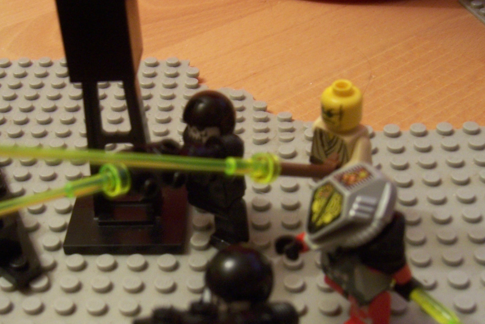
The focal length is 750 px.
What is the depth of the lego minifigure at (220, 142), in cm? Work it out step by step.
Edge pixels: (210, 90), (219, 245)
Actual size ≈ 4.0 cm
Size in pixels = √((219 − 210)² + (245 − 90)²) = 155 px
Distance = focal length × actual size ÷ size in pixels = 750 × 4.0 ÷ 155 = 19.4 cm
